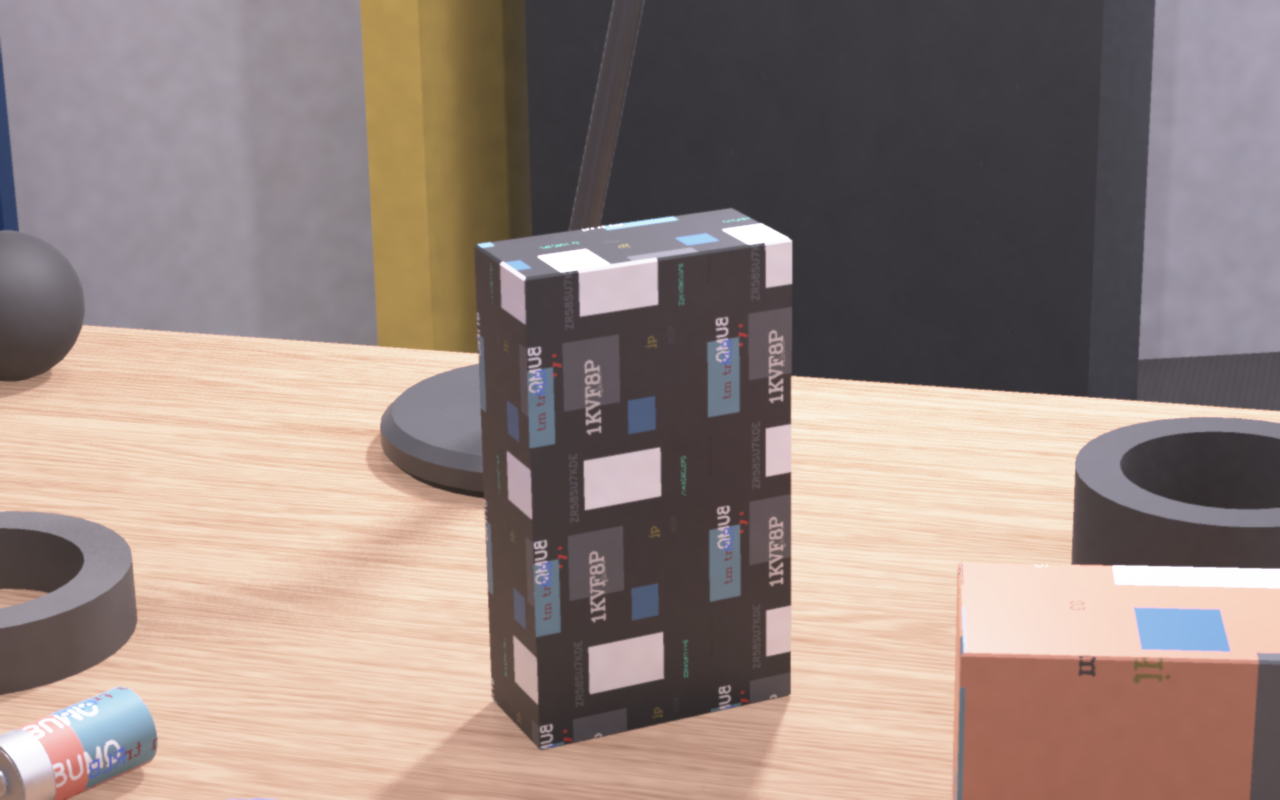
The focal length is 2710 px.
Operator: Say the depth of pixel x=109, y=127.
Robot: 336.7 cm
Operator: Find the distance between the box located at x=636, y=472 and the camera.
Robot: 84.2 cm
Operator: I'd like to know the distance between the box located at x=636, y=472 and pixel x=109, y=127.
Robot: 263.4 cm
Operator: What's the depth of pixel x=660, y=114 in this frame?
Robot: 253.8 cm
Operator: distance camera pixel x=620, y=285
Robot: 82.0 cm
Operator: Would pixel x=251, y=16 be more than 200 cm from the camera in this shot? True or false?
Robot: true
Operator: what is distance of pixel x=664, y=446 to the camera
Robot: 84.4 cm
